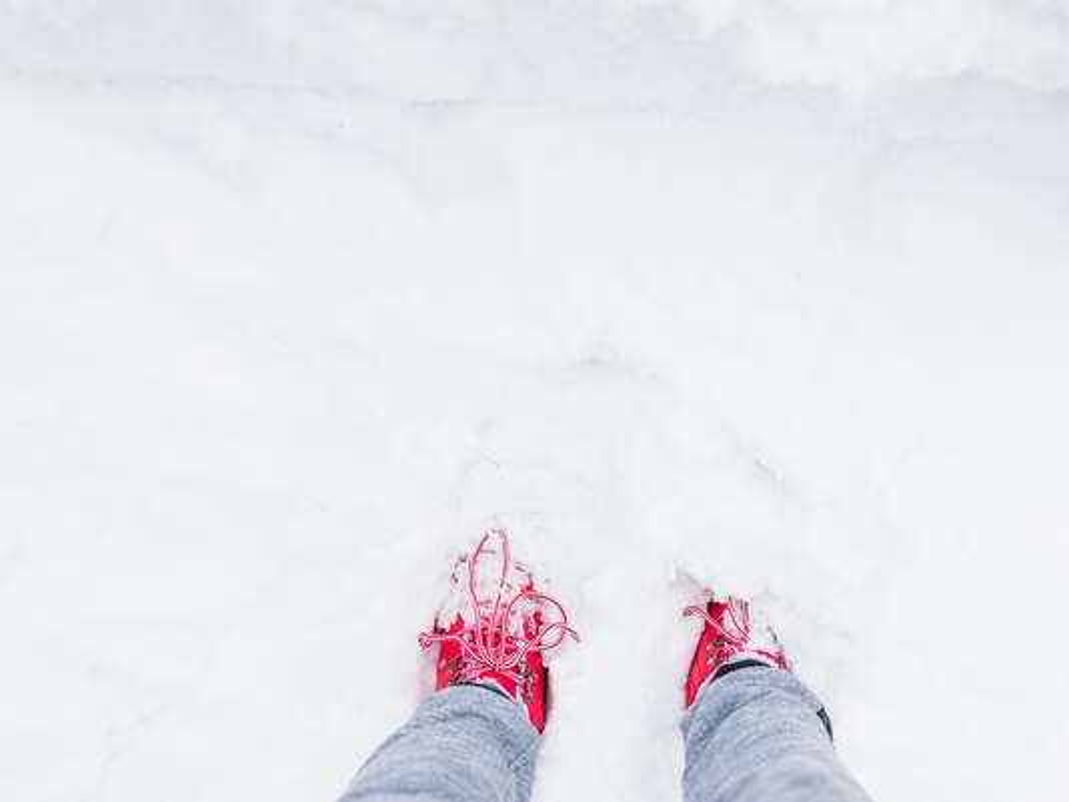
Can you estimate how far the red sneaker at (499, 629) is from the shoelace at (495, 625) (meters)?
0.005 m

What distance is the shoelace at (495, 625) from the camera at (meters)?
1.127 m

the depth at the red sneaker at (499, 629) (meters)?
1.126 m

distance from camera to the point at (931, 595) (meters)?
1.069 m

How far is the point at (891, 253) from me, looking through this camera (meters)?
1.015 m

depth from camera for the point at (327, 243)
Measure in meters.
0.987 m

